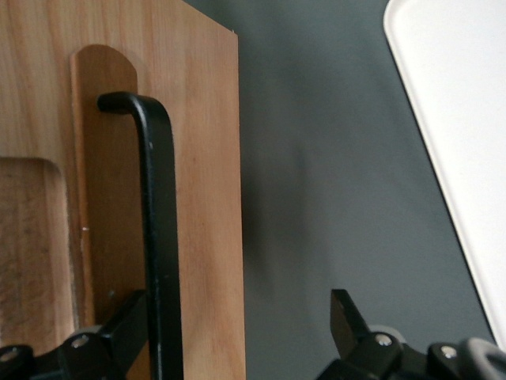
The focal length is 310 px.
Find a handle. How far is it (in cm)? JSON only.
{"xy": [150, 115], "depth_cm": 11.9}
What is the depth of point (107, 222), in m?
0.136
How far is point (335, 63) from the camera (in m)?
0.336
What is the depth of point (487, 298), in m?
0.282
